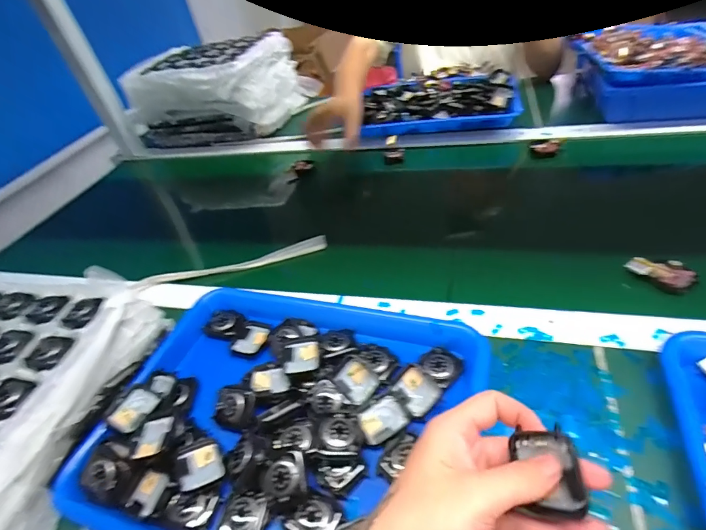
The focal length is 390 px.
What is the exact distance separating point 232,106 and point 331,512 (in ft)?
2.364

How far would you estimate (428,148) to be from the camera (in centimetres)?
72.0

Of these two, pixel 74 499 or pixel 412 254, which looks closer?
pixel 74 499

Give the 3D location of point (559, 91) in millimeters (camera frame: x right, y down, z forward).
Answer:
(455, -381, 856)

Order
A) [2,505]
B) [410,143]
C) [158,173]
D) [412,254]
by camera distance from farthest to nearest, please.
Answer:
[412,254] > [158,173] > [410,143] > [2,505]

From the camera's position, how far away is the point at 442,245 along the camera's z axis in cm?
112.9

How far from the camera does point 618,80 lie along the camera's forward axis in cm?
61.1

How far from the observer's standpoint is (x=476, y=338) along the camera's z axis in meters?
0.362

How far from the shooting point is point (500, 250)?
116.8cm

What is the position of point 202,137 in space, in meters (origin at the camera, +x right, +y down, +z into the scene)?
(-0.333, -0.283, 0.858)

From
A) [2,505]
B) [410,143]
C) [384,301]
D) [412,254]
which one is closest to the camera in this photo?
[2,505]

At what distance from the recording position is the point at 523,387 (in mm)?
348

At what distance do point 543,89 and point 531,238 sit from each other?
431 mm

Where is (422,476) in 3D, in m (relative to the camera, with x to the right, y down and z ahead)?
(0.039, 0.119, 0.219)

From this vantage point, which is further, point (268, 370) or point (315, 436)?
point (268, 370)

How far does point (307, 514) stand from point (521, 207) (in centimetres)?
102.6

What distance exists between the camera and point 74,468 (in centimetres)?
34.0

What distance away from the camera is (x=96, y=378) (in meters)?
0.390

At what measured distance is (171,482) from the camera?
0.320 meters

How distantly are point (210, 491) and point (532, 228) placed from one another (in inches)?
42.77

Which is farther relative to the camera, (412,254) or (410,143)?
(412,254)

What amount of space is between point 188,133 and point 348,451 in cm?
78.1

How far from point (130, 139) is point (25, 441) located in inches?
29.38
